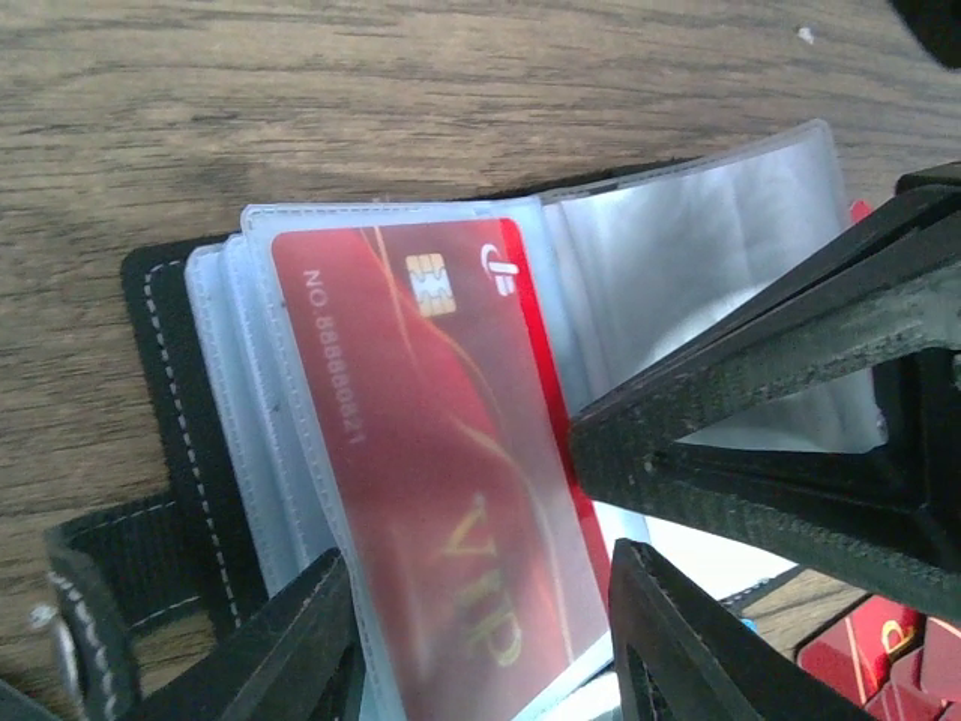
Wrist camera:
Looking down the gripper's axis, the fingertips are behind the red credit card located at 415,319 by 2.2 centimetres.
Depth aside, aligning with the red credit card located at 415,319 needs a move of 1.3 centimetres left and 3.7 centimetres up.
